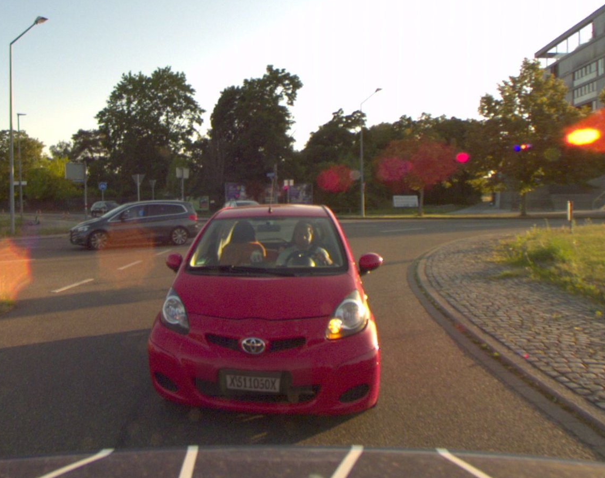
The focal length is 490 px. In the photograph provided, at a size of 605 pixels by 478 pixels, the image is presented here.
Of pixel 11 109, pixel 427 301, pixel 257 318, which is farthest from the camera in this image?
pixel 11 109

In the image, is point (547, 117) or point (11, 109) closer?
point (11, 109)

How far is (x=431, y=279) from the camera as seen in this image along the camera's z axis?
9817 millimetres

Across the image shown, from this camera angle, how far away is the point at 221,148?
51.7 metres

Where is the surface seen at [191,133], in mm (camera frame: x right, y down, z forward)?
(-16697, -15594, 69222)

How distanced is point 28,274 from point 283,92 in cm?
4320

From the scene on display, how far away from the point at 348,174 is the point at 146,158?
2948cm

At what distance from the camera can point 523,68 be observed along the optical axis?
150 ft

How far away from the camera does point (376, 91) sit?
40.1 metres

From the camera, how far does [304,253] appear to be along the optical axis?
4.86 meters

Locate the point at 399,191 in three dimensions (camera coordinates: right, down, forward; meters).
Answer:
(14.09, -7.63, 81.82)

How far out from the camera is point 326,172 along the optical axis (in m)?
57.1

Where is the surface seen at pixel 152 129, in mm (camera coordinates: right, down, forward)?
(-19730, -14184, 59664)

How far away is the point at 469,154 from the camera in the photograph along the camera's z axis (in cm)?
4697

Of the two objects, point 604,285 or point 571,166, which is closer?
point 604,285

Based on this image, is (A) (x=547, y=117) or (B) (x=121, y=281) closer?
(B) (x=121, y=281)

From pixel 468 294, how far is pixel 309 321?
5.47 m

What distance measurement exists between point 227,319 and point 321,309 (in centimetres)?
67

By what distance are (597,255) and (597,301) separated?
16.4 ft

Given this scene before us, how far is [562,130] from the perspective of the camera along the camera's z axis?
41796 millimetres

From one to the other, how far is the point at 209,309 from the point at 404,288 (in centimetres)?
612

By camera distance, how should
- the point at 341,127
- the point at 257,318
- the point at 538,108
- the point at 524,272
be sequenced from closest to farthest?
the point at 257,318 → the point at 524,272 → the point at 538,108 → the point at 341,127

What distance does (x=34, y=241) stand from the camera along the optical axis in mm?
19444
